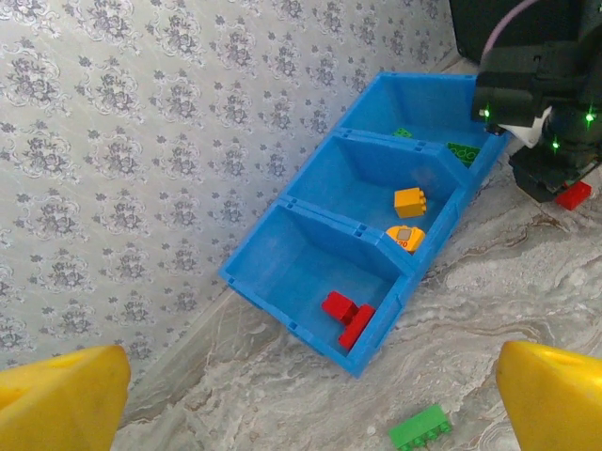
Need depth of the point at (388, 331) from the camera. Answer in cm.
approx. 47.7cm
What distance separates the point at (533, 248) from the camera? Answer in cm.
approx. 47.7cm
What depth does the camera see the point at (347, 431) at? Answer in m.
approx. 0.453m
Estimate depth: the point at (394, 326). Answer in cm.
approx. 50.3cm
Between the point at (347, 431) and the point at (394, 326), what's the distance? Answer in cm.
approx. 14.5cm
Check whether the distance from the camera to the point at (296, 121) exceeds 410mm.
yes
